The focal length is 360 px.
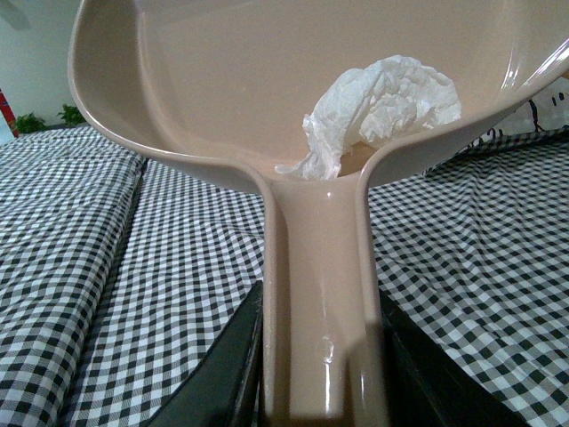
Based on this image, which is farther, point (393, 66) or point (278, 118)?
point (278, 118)

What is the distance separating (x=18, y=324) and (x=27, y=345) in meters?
0.042

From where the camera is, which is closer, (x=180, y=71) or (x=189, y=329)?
(x=180, y=71)

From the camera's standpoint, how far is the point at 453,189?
0.687 meters

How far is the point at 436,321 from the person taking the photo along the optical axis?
418 millimetres

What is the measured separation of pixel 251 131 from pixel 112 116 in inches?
2.57

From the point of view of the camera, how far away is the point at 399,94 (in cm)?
13.2

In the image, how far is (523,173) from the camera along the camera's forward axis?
700mm

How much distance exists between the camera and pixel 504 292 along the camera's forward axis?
441 mm

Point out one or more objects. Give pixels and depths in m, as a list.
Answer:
- beige dustpan (222, 80): 0.190 m
- trash (378, 107): 0.129 m
- black-and-white checked bedsheet (80, 258): 0.535 m

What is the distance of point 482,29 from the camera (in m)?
0.162

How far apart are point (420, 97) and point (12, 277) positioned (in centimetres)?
57.9

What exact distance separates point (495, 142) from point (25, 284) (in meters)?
0.896

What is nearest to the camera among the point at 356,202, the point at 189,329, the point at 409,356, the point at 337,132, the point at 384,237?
the point at 409,356

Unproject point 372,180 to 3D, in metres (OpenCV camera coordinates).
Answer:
(0.025, -0.011, 0.100)

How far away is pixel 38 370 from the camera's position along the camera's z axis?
1.192 feet

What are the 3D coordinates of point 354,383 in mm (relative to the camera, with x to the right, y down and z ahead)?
(15, 36, 76)

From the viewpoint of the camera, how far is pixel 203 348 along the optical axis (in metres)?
0.438
